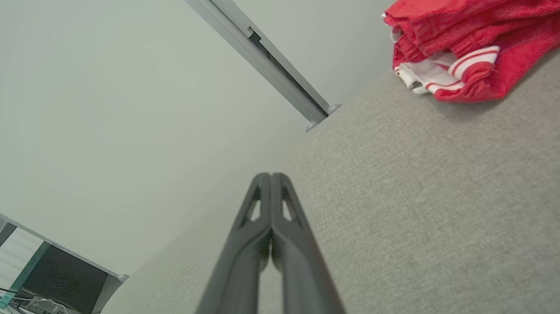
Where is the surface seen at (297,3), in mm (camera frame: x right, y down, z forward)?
(34, -306, 603)

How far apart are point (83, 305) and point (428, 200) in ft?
7.895

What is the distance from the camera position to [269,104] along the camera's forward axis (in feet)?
2.377

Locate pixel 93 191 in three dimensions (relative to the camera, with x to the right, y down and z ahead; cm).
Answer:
(-56.9, 10.3, 89.5)

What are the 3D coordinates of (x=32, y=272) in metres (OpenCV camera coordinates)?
(-1.529, 0.716, 1.765)

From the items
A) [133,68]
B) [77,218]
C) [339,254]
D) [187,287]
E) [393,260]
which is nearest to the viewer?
[393,260]

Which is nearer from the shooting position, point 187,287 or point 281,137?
point 187,287

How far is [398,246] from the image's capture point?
20.5 cm

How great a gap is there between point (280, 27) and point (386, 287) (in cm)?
56.6

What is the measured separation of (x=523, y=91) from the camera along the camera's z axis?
214 mm

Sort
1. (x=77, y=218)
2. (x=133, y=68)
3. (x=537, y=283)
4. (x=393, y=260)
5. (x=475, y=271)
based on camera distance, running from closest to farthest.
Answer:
(x=537, y=283)
(x=475, y=271)
(x=393, y=260)
(x=133, y=68)
(x=77, y=218)

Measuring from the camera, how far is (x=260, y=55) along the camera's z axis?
66.9cm

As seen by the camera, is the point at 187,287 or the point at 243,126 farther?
the point at 243,126

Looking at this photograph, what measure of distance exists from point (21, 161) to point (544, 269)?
3.667ft

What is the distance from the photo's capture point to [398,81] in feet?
1.166

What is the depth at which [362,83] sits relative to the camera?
0.692m

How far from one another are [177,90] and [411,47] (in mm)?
569

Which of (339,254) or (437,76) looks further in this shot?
(437,76)

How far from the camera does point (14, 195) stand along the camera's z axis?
0.912 metres

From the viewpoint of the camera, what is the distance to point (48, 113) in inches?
29.45

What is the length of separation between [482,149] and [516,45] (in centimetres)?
8.6

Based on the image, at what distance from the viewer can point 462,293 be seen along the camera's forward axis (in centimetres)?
16.1

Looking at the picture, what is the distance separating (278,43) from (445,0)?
0.455 metres
